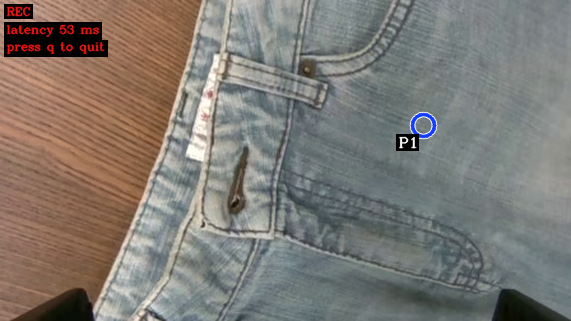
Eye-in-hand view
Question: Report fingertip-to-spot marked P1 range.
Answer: 15.9 cm

